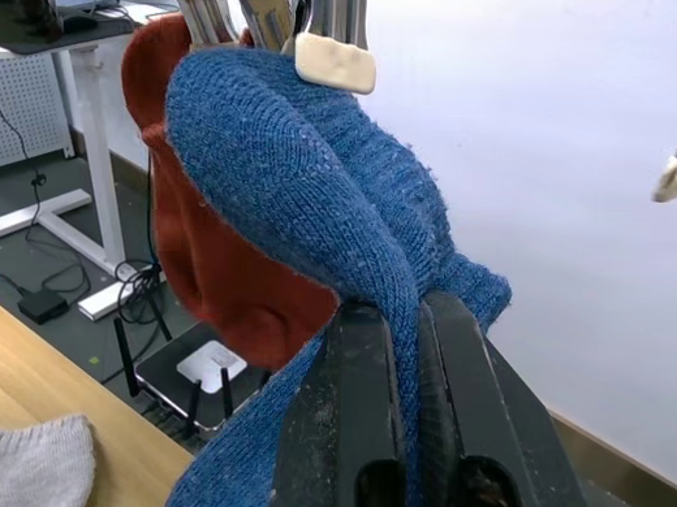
Guess how far the spot at column 104, row 476 is from the lens.

Roughly 24.5 centimetres from the viewpoint.

Does the spot at column 468, row 271 fall at a range of less than 14 centimetres from the camera?

Yes

Depth comparison between the spot at column 237, row 219 and the spot at column 61, row 316: which is farther?

The spot at column 61, row 316 is the more distant one.

Now find how far the spot at column 237, row 219 is from the spot at column 525, row 393.

It comes to 6.3 centimetres.

Am I right that the spot at column 48, row 220 is closer to the camera than the spot at column 525, row 393, or not?

No

Could you tell me how far apart the spot at column 208, row 194 and the spot at column 468, row 271 really are?

About 5.8 centimetres.

Need depth of the spot at column 208, row 194 from the camera.

Looks like 10.5 centimetres.

Length of the straight line joining the spot at column 48, row 220 and the spot at column 61, row 316?

About 35.5 centimetres.

